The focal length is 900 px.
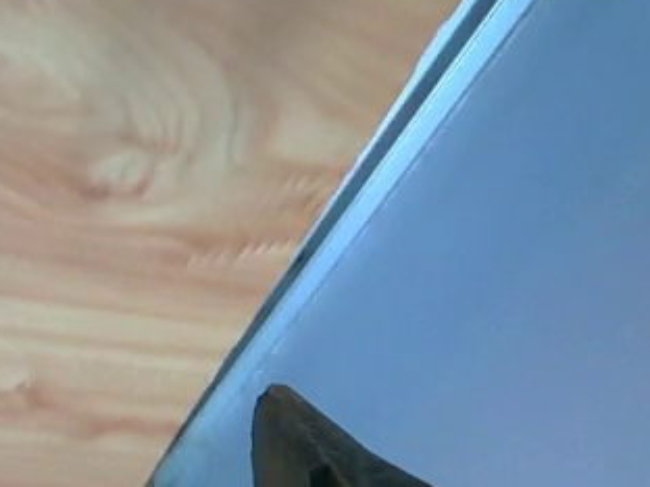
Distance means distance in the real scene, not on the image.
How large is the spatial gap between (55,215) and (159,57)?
46 millimetres

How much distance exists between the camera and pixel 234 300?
23.7 centimetres

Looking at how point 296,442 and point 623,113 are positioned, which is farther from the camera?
point 623,113

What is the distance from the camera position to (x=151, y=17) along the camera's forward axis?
175 millimetres

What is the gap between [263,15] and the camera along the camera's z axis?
0.183 m

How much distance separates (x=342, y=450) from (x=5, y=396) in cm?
15.8

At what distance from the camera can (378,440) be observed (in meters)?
0.280

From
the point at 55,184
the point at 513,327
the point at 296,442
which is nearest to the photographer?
the point at 296,442

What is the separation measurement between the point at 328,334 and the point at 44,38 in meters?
0.162

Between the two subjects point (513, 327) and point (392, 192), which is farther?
point (392, 192)

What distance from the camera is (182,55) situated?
183mm

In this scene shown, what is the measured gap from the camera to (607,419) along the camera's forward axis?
0.720ft

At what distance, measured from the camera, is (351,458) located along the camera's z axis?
0.339 ft

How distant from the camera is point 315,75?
19.8 centimetres

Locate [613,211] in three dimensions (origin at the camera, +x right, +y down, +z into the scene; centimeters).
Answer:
(6.6, -0.7, 23.0)

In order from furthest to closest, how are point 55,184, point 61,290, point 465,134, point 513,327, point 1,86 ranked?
1. point 465,134
2. point 513,327
3. point 61,290
4. point 55,184
5. point 1,86

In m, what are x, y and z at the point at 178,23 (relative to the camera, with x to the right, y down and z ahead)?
(-0.029, -0.044, 0.178)

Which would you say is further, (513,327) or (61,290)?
(513,327)

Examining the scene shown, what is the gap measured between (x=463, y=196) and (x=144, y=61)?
4.56 inches

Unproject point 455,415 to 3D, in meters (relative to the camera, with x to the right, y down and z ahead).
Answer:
(0.034, 0.047, 0.257)

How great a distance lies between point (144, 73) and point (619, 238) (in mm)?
117

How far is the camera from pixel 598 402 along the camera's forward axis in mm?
222

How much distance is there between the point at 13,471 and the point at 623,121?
0.630 ft
